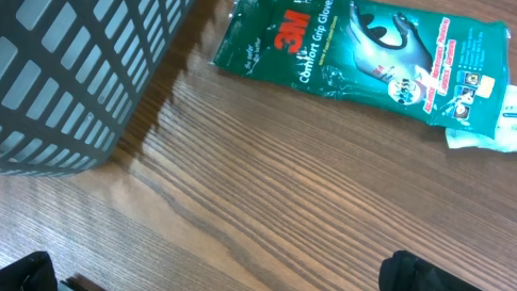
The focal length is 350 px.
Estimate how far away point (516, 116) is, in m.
0.343
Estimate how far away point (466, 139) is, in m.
0.352
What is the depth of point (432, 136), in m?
0.380
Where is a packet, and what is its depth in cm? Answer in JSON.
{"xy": [413, 62], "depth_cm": 37.0}
